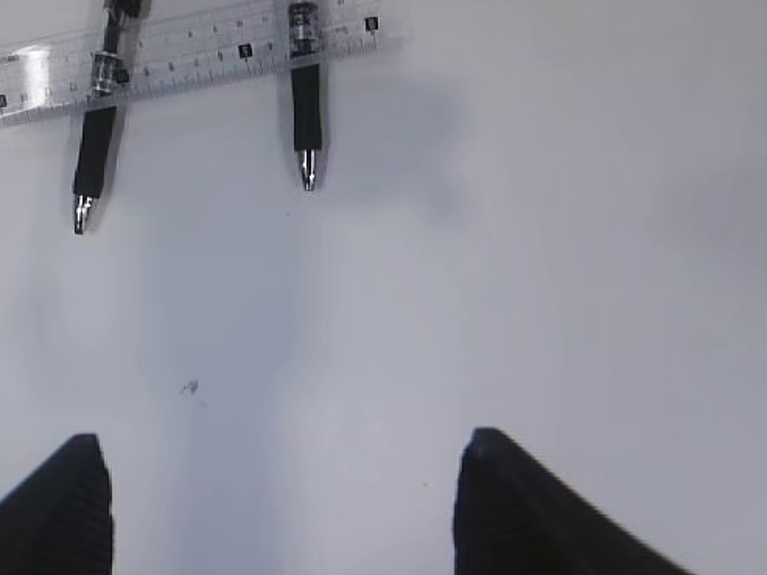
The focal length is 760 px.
how far is the ruler located at 189,42 off the gripper centerline, left or right?
a: 3.1 centimetres left
b: 3.1 centimetres right
Answer:
a
Robot self-check: advance 10 centimetres in gripper direction; still short of the ruler located at 189,42?
a: Yes
b: No
Answer:
a
